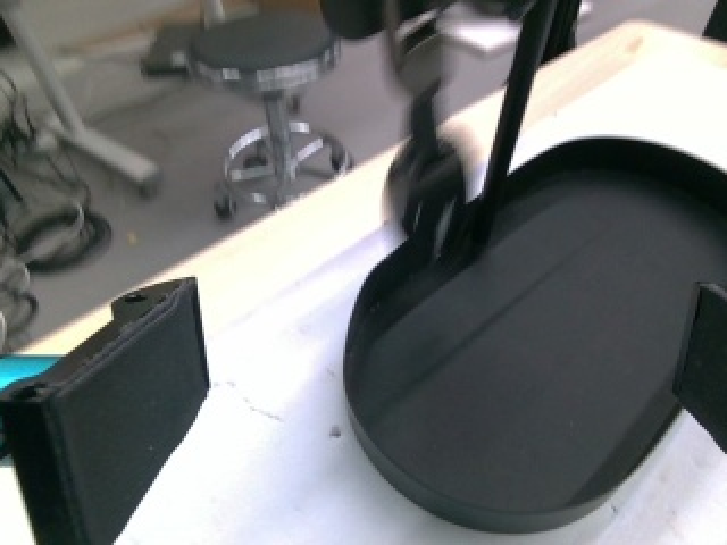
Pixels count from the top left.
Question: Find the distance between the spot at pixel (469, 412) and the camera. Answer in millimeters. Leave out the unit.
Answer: 241

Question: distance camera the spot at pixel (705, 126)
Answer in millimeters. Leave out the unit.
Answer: 405

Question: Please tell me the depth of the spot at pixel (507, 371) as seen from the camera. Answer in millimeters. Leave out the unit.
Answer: 255

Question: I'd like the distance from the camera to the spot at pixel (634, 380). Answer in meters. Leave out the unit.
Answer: 0.247

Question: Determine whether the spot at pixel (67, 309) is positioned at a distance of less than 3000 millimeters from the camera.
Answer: Yes

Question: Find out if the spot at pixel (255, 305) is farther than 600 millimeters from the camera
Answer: No

